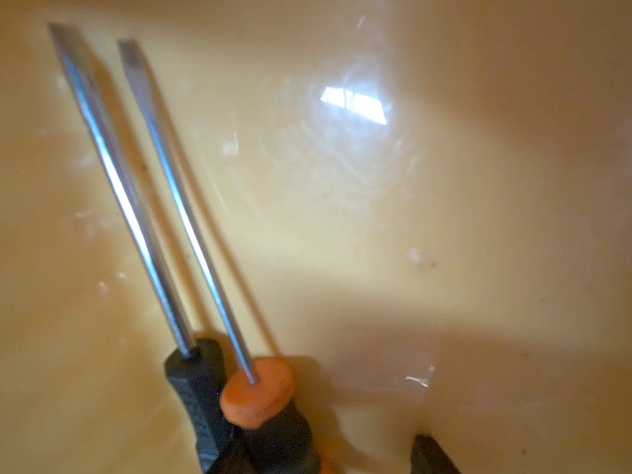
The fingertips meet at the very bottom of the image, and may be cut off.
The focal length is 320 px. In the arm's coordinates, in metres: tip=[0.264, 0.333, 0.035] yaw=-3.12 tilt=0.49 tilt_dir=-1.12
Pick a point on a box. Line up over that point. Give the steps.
Box: at (497, 205)
Where the gripper would land: (335, 450)
Offset right in the picture ~ 0.037 m
Offset up in the picture ~ 0.065 m
Picture right, in the arm's axes = (cos(yaw), sin(yaw)) = (cos(-3.12), sin(-3.12)) = (-1.000, -0.022)
Picture up, in the arm's axes = (-sin(yaw), cos(yaw)) = (0.022, -1.000)
Move = offset right * picture right + offset up * picture up = 0.037 * (-1.000, -0.022) + 0.065 * (0.022, -1.000) = (-0.036, -0.066) m
New position = tip + move = (0.264, 0.333) + (-0.036, -0.066) = (0.228, 0.267) m
Distance to move = sqrt((-0.036)**2 + (-0.066)**2) = 0.075 m
Lined up already (within 0.02 m)? 0.075 >= 0.02, so no
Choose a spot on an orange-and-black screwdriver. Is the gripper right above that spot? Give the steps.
Orange-and-black screwdriver: at (292, 470)
Where the gripper would land: (335, 450)
Offset right in the picture ~ -0.009 m
Offset up in the picture ~ 0.001 m
Picture right, in the arm's axes = (cos(yaw), sin(yaw)) = (cos(-3.12), sin(-3.12)) = (-1.000, -0.022)
Picture up, in the arm's axes = (-sin(yaw), cos(yaw)) = (0.022, -1.000)
Move = offset right * picture right + offset up * picture up = -0.009 * (-1.000, -0.022) + 0.001 * (0.022, -1.000) = (0.009, -0.001) m
New position = tip + move = (0.264, 0.333) + (0.009, -0.001) = (0.273, 0.332) m
Distance to move = sqrt(0.009**2 + (-0.001)**2) = 0.009 m
Lined up (within 0.02 m)? 0.009 < 0.02, so yes
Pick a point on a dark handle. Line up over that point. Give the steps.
Dark handle: at (199, 386)
Where the gripper would land: (335, 450)
Offset right in the picture ~ -0.036 m
Offset up in the picture ~ 0.022 m
Picture right, in the arm's axes = (cos(yaw), sin(yaw)) = (cos(-3.12), sin(-3.12)) = (-1.000, -0.022)
Picture up, in the arm's axes = (-sin(yaw), cos(yaw)) = (0.022, -1.000)
Move = offset right * picture right + offset up * picture up = -0.036 * (-1.000, -0.022) + 0.022 * (0.022, -1.000) = (0.036, -0.021) m
New position = tip + move = (0.264, 0.333) + (0.036, -0.021) = (0.300, 0.312) m
Distance to move = sqrt(0.036**2 + (-0.021)**2) = 0.042 m
Lined up already (within 0.02 m)? 0.042 >= 0.02, so no
